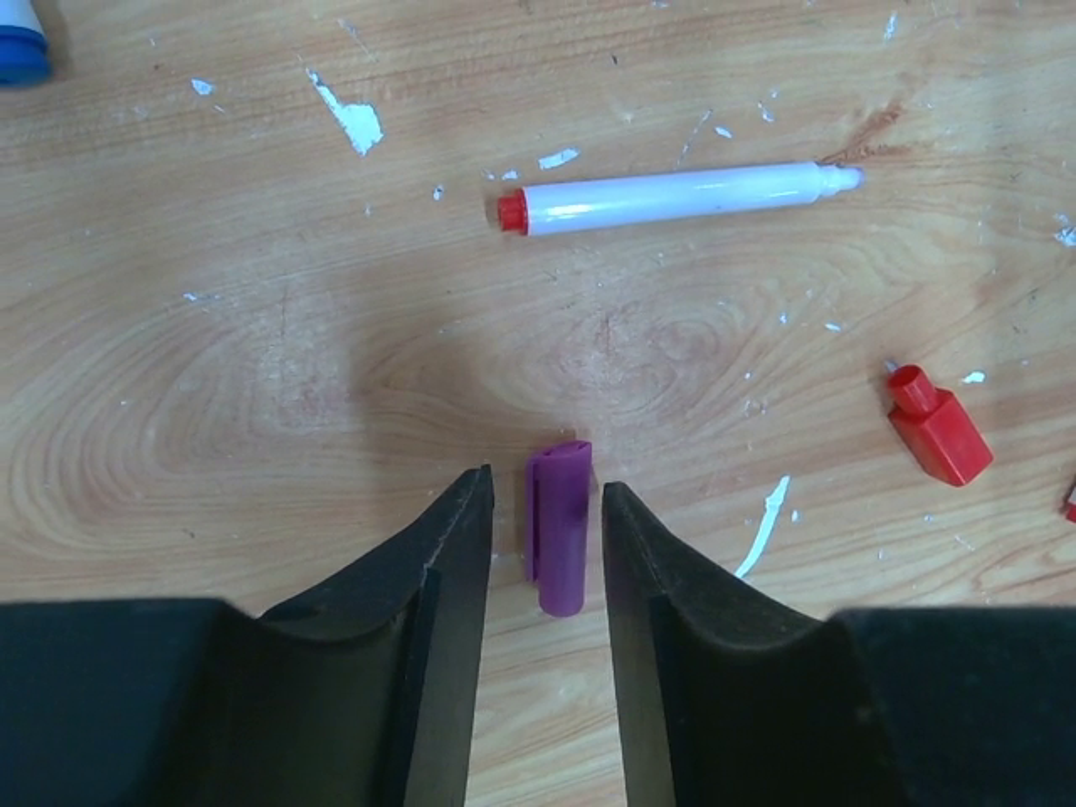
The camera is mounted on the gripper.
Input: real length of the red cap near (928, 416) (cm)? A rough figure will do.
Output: Around 3 centimeters, longest side.
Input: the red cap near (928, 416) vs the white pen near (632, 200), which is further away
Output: The red cap is deeper.
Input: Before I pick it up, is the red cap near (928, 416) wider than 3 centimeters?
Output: No
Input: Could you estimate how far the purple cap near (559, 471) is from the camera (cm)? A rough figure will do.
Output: I'd estimate 15 centimeters.
